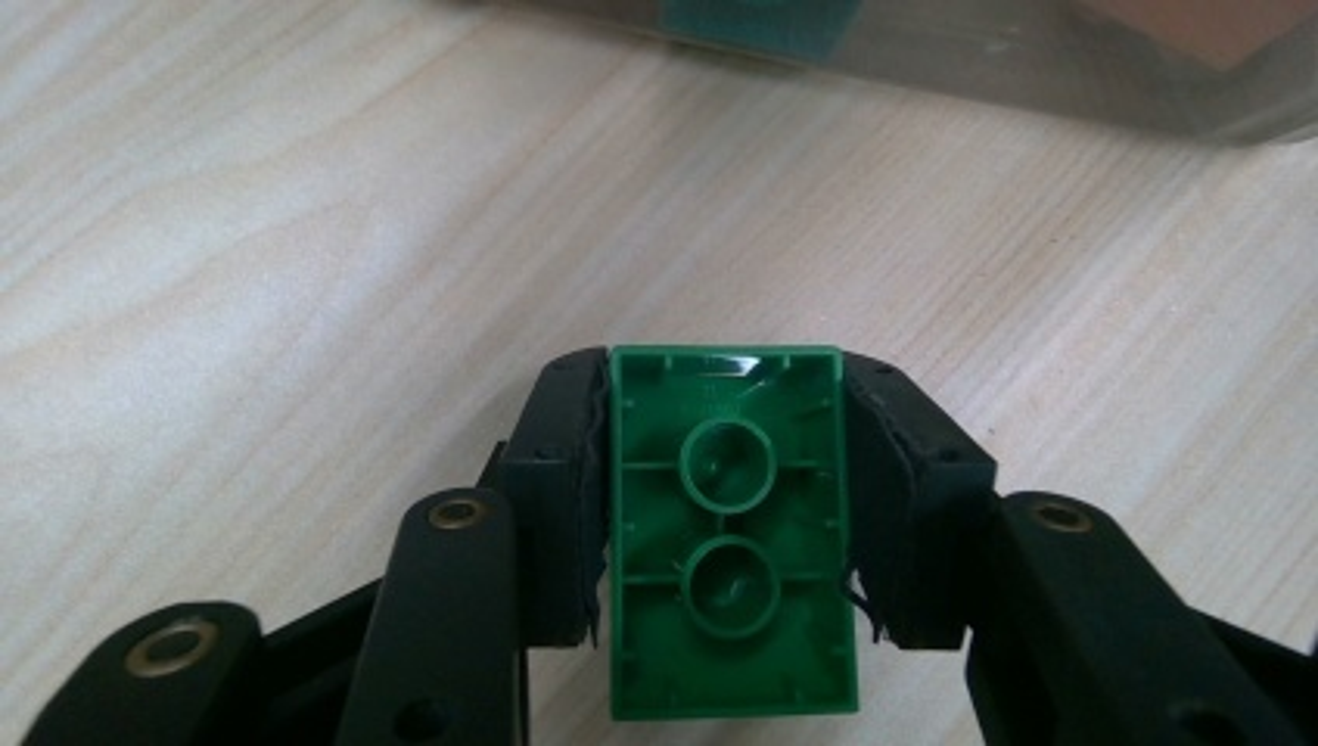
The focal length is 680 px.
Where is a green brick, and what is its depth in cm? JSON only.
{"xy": [735, 629], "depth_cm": 8.1}
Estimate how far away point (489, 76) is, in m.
0.122
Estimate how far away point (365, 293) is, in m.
0.115
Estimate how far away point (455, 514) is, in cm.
7.1
